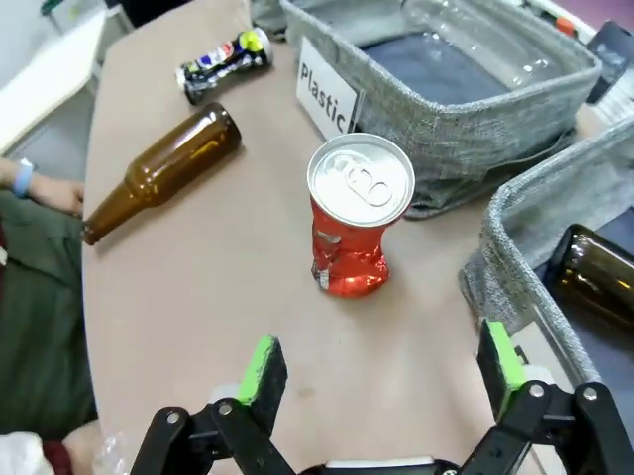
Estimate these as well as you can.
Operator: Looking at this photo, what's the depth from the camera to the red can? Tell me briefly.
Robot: The camera is 16.0 cm from the red can.
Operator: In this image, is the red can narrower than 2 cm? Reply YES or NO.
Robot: NO
